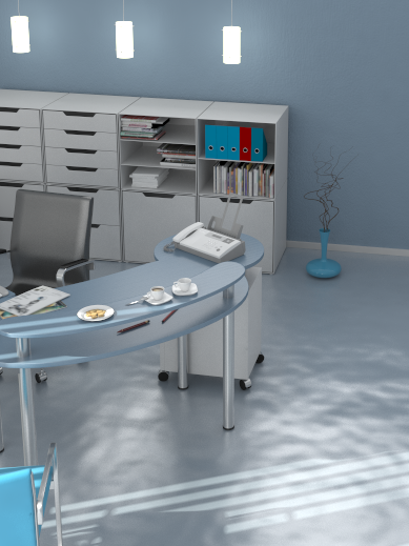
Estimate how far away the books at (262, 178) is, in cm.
676.0
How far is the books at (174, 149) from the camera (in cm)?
678.9
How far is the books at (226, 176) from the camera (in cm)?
678.8
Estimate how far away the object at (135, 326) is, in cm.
436.0
